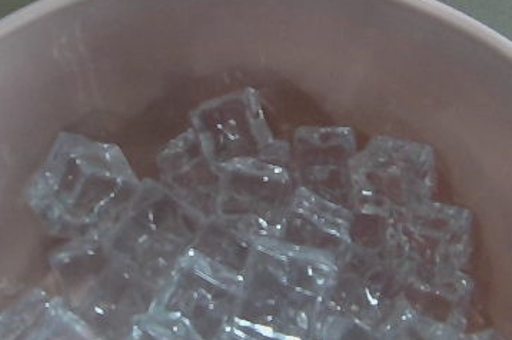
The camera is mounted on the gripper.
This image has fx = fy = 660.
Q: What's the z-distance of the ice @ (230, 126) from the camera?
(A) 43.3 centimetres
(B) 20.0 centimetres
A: (B) 20.0 centimetres
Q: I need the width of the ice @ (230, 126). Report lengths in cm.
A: 2.1 centimetres
